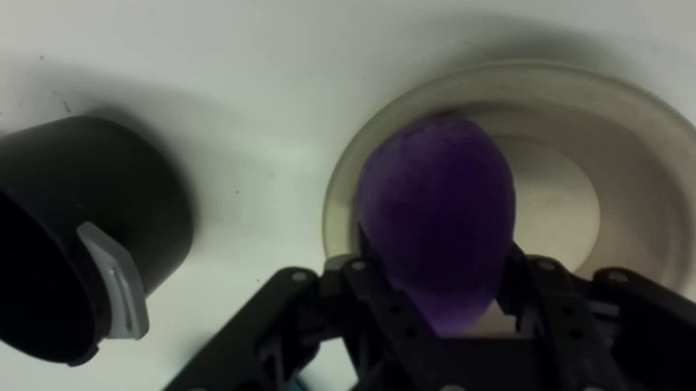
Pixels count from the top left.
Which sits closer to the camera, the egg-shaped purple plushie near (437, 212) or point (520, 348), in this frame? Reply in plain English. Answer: Point (520, 348) is closer to the camera.
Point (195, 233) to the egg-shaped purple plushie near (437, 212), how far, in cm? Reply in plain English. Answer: Best guess: 18.1cm.
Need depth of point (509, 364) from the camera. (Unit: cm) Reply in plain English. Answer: Close to 8.8cm.
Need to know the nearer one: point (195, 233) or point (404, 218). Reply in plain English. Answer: Point (404, 218), by the look of it.
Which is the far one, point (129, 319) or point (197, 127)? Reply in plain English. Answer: Point (197, 127), by depth.
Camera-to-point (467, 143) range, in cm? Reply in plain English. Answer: Its depth is about 13.3cm.
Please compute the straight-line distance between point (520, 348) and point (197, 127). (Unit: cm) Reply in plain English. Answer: About 19.1cm apart.
